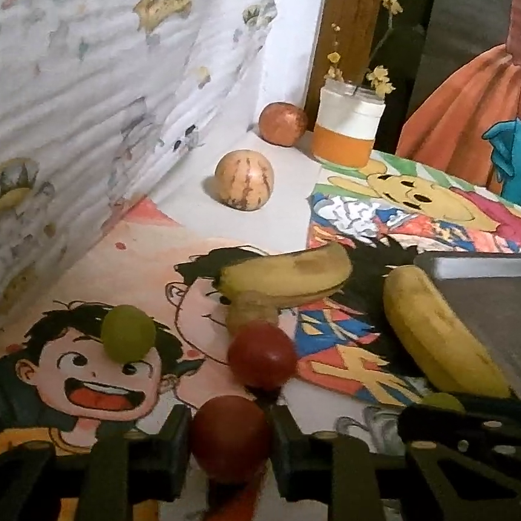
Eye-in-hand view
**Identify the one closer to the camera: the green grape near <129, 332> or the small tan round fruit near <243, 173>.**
the green grape

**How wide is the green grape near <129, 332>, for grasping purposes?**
1.0 inches

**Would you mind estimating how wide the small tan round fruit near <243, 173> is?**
1.9 inches

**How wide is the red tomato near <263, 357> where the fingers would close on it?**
1.2 inches

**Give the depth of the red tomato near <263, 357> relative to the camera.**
7.7 inches

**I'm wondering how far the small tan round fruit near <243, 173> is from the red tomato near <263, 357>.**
8.2 inches

